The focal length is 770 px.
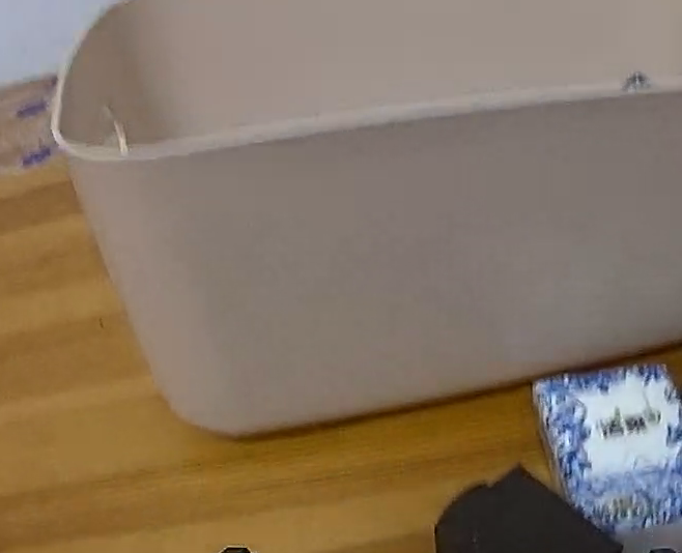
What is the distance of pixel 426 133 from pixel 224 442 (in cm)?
13.7

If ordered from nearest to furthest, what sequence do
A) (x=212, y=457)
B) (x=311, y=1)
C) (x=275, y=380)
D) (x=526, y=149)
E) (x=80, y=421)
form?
(x=526, y=149)
(x=275, y=380)
(x=212, y=457)
(x=80, y=421)
(x=311, y=1)

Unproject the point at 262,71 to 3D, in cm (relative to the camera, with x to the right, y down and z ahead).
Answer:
(-4.0, -10.1, 37.4)

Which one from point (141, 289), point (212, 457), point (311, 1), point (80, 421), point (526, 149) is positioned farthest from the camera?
point (311, 1)

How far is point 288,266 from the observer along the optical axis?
21.1 centimetres

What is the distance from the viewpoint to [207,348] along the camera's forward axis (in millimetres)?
228

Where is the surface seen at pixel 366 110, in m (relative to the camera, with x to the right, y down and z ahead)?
(0.012, -0.086, 0.395)

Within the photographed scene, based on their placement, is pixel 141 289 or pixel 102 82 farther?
pixel 102 82

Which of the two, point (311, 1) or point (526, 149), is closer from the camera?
point (526, 149)

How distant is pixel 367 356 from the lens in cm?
24.0

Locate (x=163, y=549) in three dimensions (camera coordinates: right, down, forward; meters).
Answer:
(-0.059, 0.085, 0.232)

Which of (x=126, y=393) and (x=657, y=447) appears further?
(x=126, y=393)

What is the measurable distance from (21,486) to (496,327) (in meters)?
0.18

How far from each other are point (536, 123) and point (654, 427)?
0.333ft

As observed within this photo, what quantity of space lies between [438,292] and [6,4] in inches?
21.37

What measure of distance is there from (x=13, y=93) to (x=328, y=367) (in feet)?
1.63

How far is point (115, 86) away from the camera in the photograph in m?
0.32

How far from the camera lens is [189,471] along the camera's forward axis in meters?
0.26

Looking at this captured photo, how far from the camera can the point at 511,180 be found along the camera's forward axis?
0.20m

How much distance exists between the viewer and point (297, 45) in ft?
1.22

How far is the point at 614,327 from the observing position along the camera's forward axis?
0.827ft

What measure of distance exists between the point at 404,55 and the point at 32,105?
33.6 cm

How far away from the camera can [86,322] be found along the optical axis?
33.4cm
